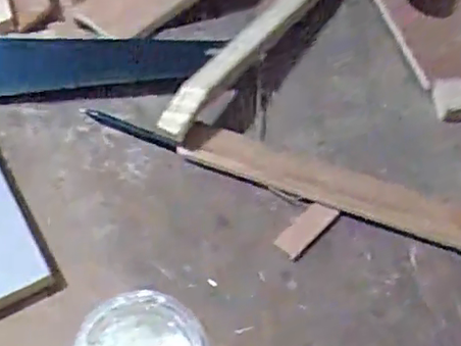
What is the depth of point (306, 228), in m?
0.470
